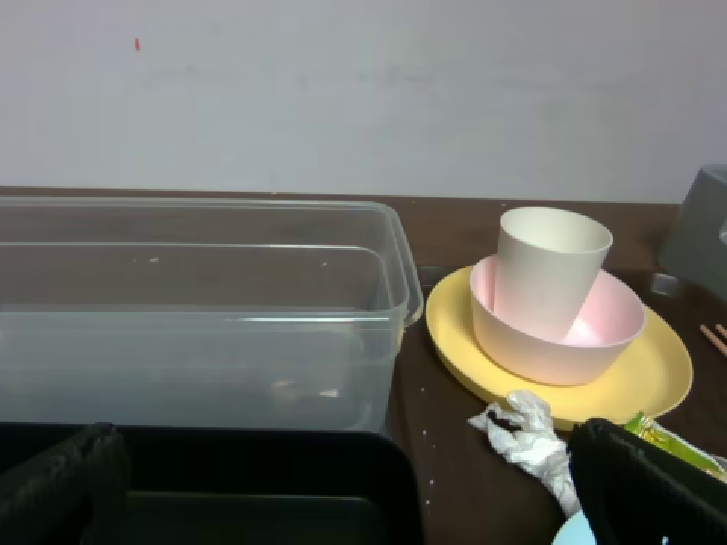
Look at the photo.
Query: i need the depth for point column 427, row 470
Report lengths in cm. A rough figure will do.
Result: Looks like 28 cm.
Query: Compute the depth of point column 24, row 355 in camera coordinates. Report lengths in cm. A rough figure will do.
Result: 23 cm from the camera.
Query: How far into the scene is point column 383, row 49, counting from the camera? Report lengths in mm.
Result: It's 514 mm away.
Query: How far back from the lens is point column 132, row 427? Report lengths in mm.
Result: About 240 mm from the camera.
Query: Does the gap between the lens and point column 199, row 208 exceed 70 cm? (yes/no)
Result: no
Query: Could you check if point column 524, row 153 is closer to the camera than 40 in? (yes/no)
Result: yes
